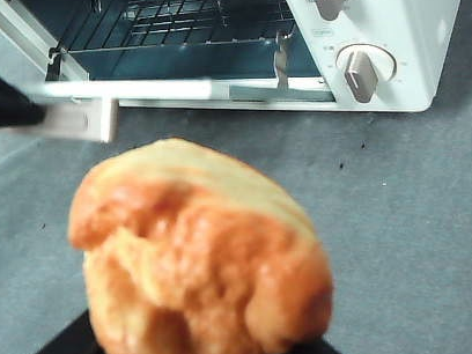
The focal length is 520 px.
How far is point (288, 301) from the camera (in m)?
0.080
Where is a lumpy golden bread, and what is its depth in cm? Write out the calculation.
Position in the image: (209, 278)
Opposite edges: (71, 215), (287, 349)
Size in the image = sqrt((287 - 71)^2 + (349 - 215)^2) = 254 px
Real size: about 4.3 cm
Distance = focal length * real size / size in the image = 520 * 4.3 / 254 = 8.8 cm
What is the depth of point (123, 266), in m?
0.086
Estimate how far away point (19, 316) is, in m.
0.483
